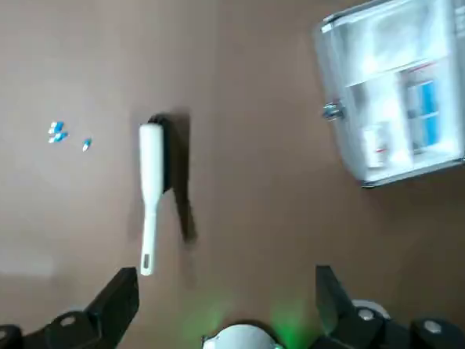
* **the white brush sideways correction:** 16.6 centimetres left
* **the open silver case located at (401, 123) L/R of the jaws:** Right
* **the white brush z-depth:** 54.6 centimetres
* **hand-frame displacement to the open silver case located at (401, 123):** 23.6 centimetres right / 7.8 centimetres up / 29.9 centimetres forward
